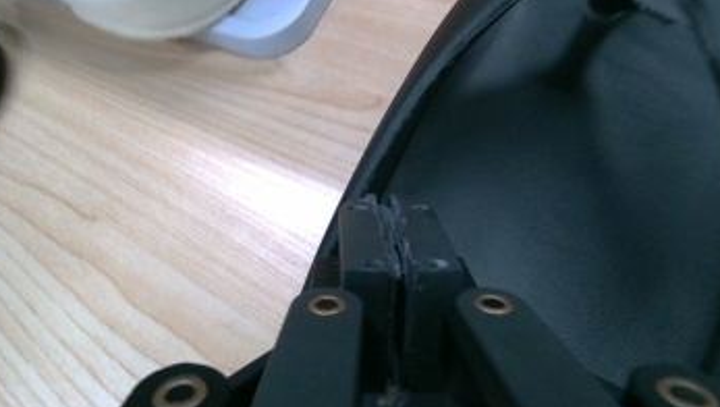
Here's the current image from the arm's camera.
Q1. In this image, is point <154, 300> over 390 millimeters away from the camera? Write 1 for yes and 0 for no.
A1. 0

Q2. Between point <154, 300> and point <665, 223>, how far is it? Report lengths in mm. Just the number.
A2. 168

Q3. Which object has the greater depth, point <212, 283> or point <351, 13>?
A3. point <351, 13>

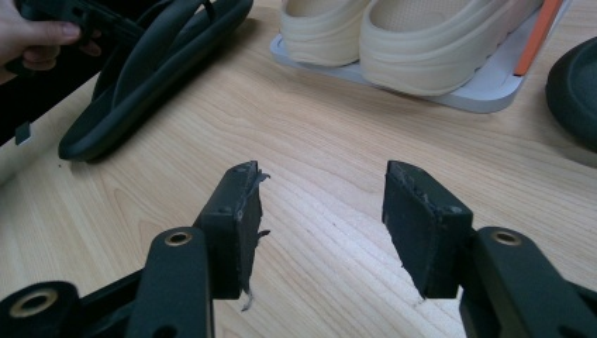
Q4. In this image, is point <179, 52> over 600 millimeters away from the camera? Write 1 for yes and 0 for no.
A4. 0

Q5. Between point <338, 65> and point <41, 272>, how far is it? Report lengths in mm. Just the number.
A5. 316

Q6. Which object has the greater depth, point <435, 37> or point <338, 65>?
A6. point <338, 65>

